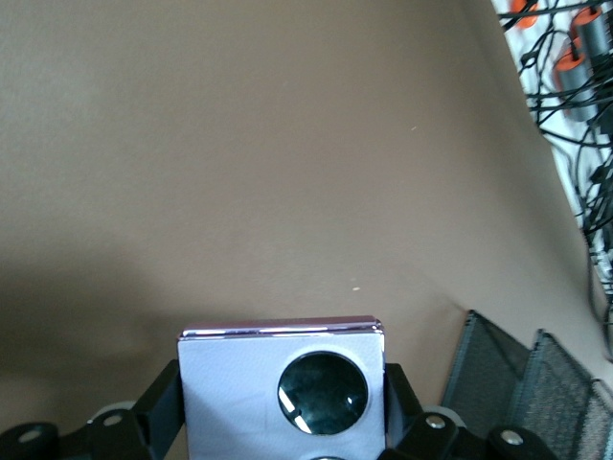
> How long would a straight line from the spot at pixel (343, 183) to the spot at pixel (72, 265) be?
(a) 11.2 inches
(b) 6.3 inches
(b)
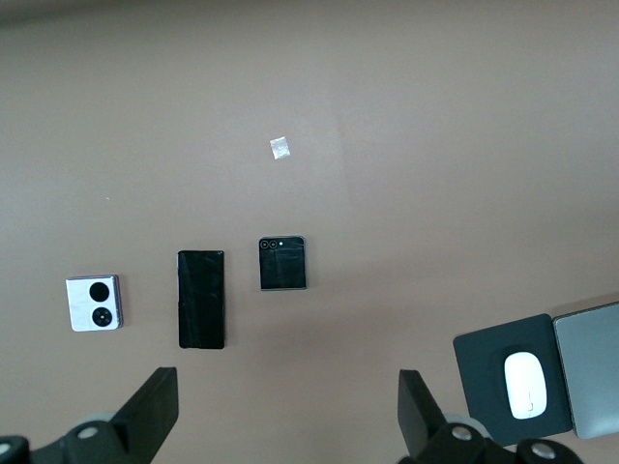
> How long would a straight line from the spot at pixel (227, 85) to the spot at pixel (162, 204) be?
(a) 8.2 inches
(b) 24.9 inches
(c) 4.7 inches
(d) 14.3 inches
(a)
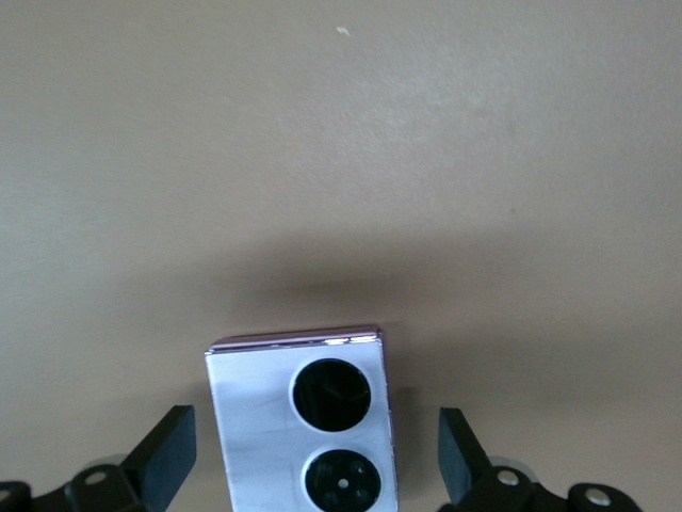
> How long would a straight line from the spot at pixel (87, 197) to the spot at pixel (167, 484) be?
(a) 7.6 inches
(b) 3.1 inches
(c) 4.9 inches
(c)
